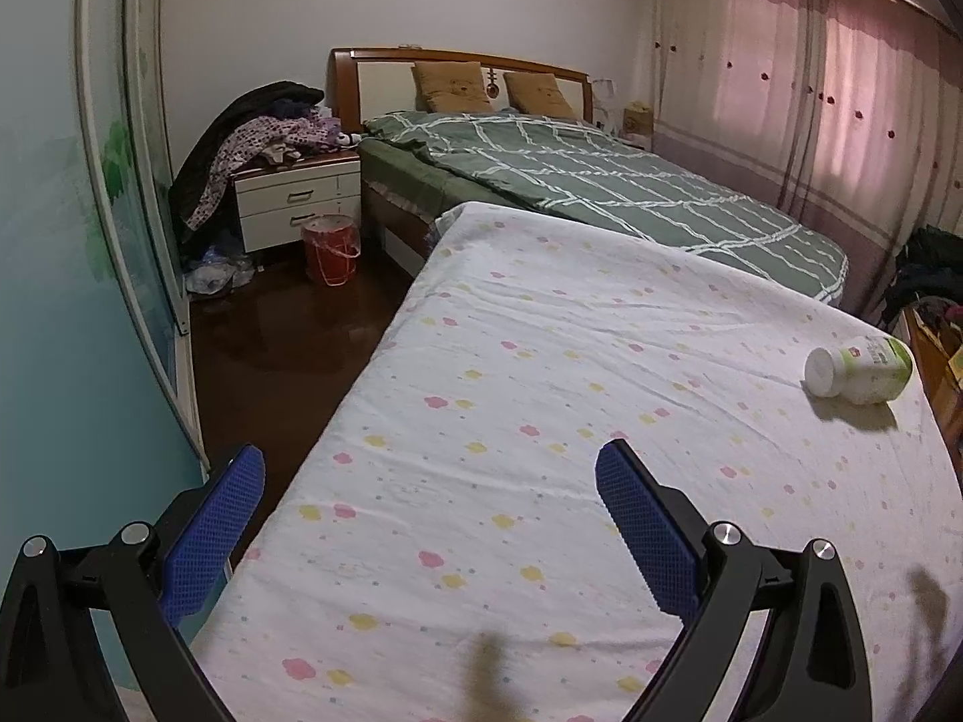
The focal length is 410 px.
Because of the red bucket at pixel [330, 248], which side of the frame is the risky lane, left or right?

left

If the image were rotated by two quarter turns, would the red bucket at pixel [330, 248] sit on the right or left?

right

